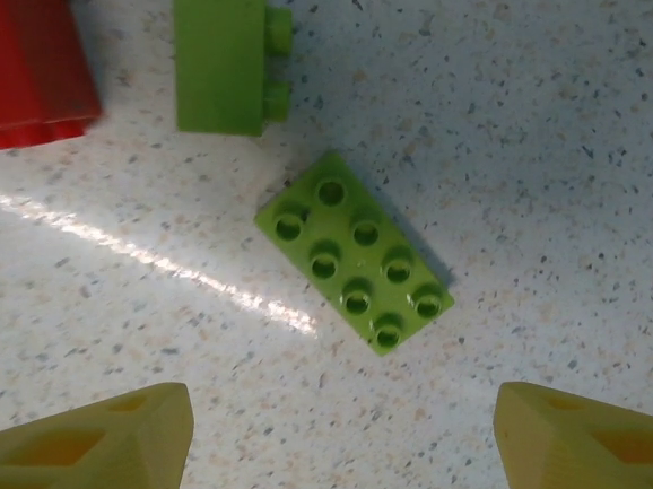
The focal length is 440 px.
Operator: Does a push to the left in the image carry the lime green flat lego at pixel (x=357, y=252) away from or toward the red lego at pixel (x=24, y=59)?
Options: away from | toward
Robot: toward
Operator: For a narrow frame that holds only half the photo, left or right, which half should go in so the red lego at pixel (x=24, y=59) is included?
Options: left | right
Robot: left
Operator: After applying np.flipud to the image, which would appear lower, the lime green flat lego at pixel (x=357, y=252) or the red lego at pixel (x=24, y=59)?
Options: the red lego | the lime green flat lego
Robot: the red lego
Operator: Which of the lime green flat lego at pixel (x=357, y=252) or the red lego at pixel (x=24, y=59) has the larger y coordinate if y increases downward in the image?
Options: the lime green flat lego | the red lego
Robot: the lime green flat lego
